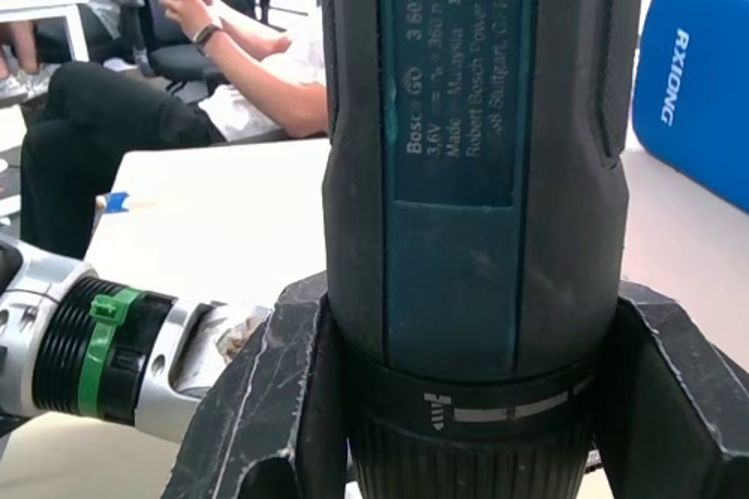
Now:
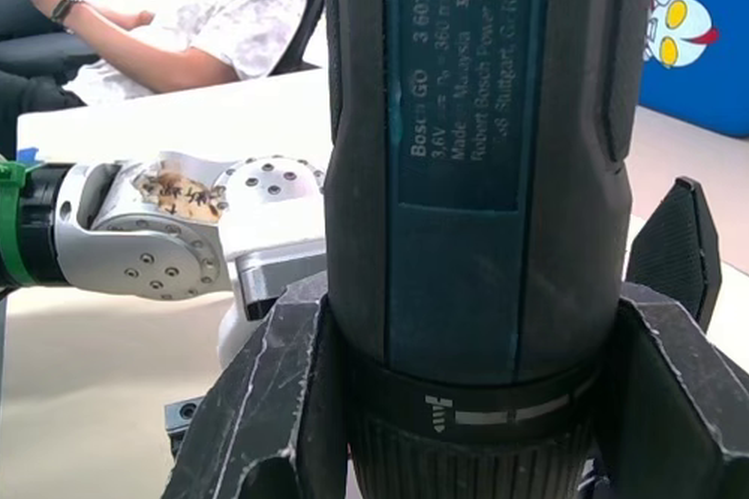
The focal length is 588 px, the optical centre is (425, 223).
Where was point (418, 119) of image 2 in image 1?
moved
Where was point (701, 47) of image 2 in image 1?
out of view
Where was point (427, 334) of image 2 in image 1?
on the gripper
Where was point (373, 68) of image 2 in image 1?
on the gripper
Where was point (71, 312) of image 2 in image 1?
hidden
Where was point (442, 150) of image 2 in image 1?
moved
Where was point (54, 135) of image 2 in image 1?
[148, 180]
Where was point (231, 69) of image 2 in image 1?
hidden
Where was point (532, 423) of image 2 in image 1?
on the gripper
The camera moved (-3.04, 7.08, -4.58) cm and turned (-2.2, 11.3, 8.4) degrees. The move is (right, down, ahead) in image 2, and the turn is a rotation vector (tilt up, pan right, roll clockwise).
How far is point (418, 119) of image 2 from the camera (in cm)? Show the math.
In image 1: it moved, so can't triangulate
Estimated depth ≈ 6.0 cm
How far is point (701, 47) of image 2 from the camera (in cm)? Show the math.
In image 1: out of view, so can't triangulate
Estimated depth ≈ 54.3 cm
